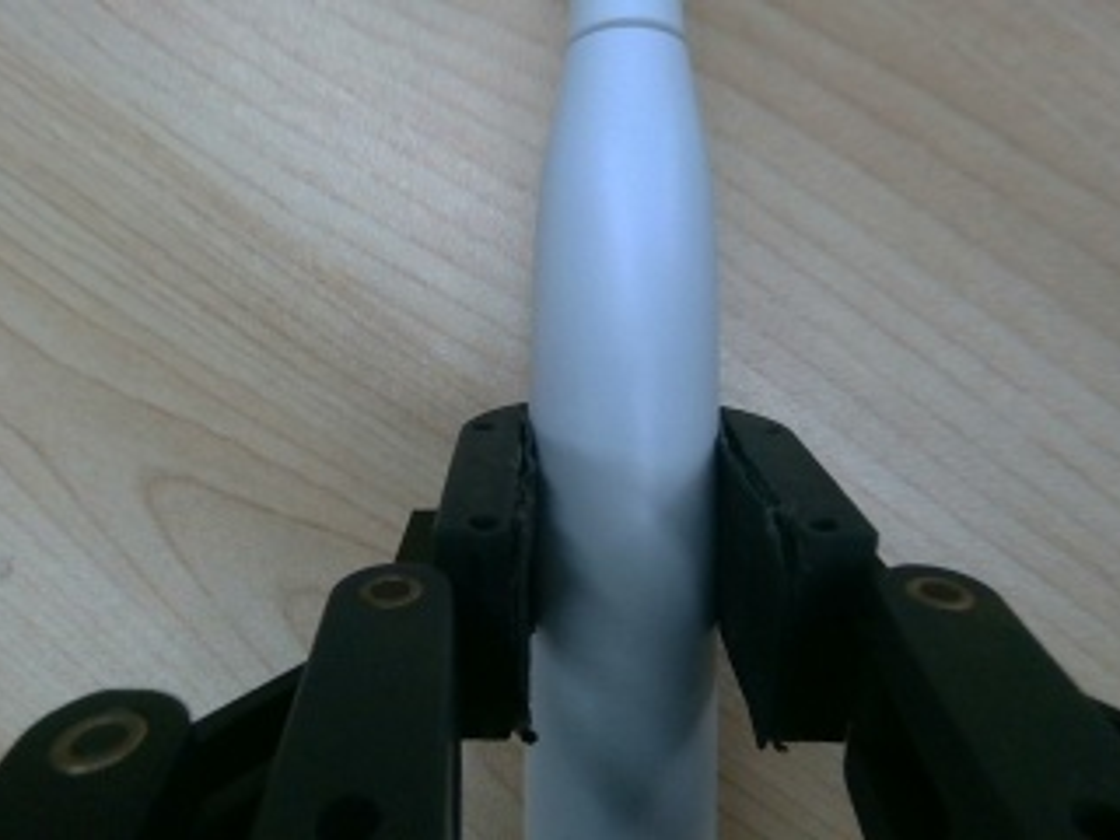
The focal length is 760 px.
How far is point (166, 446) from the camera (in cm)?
12.0
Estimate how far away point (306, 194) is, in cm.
12.0
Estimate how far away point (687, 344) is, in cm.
9.0
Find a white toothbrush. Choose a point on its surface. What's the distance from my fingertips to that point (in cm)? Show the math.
Where the fingertips would meet: pixel (614, 478), depth ≈ 11.2 cm
White toothbrush: pixel (621, 404), depth ≈ 8.8 cm
Ahead = object depth − fingertip depth = 8.8 − 11.2 = -2.4 cm
Right of the fingertips ≈ -0.1 cm
Down from the fingertips ≈ -1.0 cm
Straight-line distance = √(ahead² + right² + down²) = √((-2.4)² + (-0.1)² + (-1.0)²) = 2.6 cm
